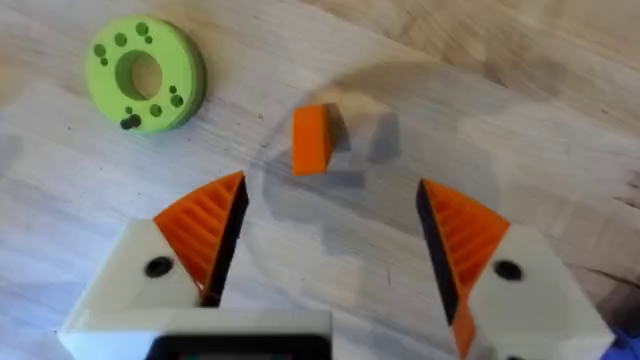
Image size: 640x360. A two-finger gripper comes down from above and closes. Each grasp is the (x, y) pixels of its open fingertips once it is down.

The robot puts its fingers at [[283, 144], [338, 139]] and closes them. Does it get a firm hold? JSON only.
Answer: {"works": true}

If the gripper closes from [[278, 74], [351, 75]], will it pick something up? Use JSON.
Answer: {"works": false, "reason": "misses"}

